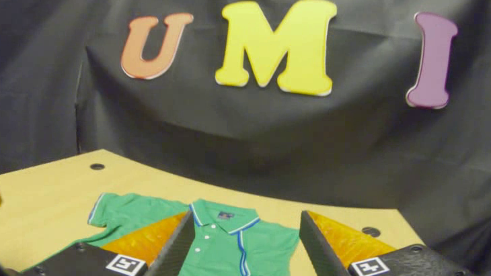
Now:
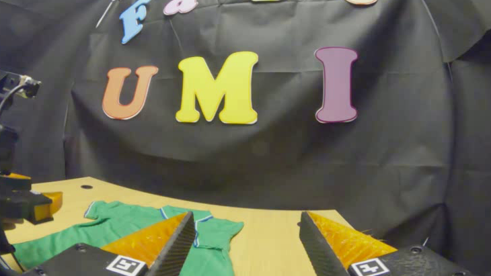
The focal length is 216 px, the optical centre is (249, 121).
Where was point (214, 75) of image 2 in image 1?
[273, 26]
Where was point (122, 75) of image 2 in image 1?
[146, 25]
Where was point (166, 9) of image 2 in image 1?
out of view
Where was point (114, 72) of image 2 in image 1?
[137, 23]
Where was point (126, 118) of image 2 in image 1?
[149, 77]
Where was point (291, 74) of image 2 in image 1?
[380, 38]
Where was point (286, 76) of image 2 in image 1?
[372, 39]
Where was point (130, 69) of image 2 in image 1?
[157, 18]
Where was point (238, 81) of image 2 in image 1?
[308, 36]
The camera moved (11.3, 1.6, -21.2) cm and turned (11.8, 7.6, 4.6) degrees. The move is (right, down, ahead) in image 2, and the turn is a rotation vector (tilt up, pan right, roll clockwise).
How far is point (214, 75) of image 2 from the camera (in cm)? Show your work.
Same point in image 1: (273, 26)
Lens distortion: too large to triangulate
Depth by eye ≈ 85.5 cm
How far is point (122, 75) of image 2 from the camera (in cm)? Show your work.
Same point in image 1: (146, 25)
Lens distortion: too large to triangulate
Depth by eye ≈ 95.9 cm
